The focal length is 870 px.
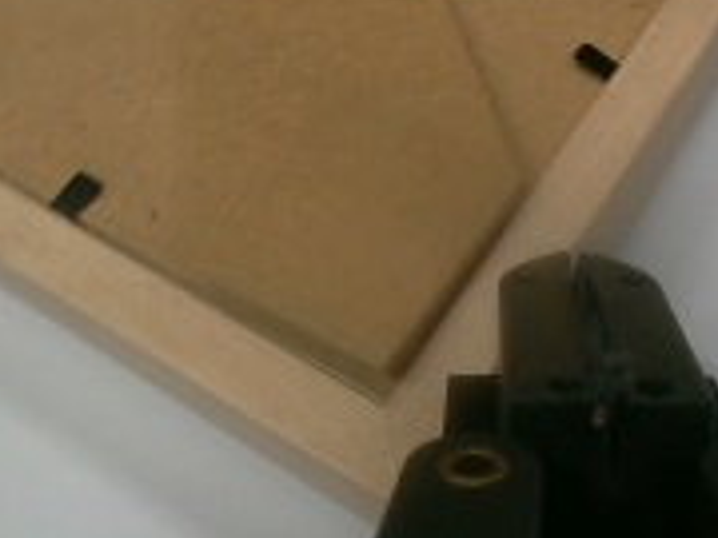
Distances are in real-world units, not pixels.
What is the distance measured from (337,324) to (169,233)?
24mm

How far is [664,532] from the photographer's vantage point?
0.235 feet

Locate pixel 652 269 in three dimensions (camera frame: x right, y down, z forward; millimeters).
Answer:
(48, 0, 136)

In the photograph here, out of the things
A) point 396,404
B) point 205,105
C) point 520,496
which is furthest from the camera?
point 205,105

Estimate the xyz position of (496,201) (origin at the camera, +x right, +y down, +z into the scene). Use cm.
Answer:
(1.7, -0.9, 10.8)

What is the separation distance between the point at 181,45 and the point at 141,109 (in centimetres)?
1.4

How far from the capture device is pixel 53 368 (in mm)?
143

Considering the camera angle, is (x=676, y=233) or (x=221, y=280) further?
(x=676, y=233)

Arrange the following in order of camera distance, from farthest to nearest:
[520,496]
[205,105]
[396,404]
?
1. [205,105]
2. [396,404]
3. [520,496]

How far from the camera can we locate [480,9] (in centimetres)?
12.9

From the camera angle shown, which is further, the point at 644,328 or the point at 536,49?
the point at 536,49

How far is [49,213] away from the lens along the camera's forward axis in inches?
4.26

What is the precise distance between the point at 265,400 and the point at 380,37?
6.0 cm

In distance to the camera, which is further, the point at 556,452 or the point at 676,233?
the point at 676,233

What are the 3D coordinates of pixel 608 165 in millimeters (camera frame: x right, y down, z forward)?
(31, -13, 106)

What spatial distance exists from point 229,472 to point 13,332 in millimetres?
44

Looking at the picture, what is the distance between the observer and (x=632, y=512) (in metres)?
0.072

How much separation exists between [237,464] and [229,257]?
0.131 feet

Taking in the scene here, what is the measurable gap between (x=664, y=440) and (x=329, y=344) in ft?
0.133

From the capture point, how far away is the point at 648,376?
0.073 metres

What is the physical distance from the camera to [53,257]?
0.344 feet

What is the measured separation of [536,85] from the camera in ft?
0.389

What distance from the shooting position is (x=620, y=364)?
75 millimetres
